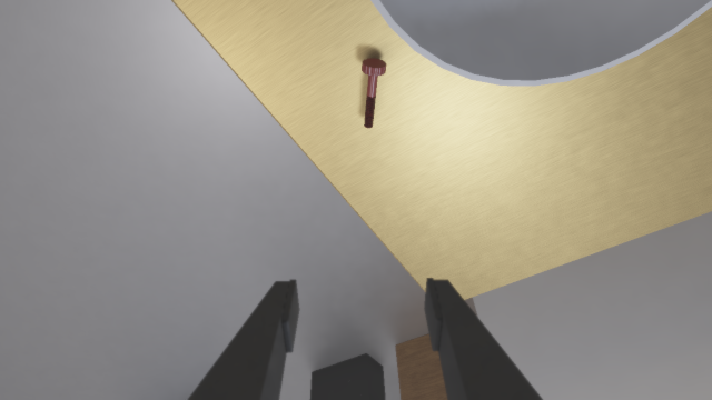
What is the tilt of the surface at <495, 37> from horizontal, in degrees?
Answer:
51 degrees
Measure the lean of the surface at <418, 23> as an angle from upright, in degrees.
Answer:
26 degrees
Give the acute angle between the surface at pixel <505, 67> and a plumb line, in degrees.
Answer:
18 degrees
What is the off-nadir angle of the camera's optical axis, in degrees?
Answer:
41 degrees
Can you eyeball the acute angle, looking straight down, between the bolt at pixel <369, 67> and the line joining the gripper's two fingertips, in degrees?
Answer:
85 degrees
